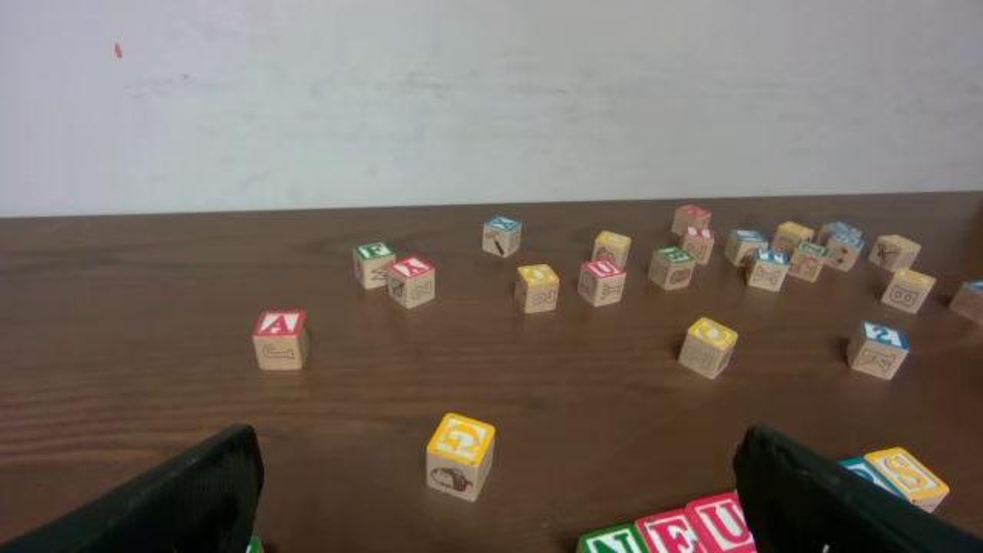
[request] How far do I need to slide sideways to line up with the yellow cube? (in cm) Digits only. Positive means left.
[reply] +1.6
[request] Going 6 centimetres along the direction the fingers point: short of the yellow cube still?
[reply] yes
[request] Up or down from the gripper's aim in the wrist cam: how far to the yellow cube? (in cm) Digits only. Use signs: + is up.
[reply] -12.7
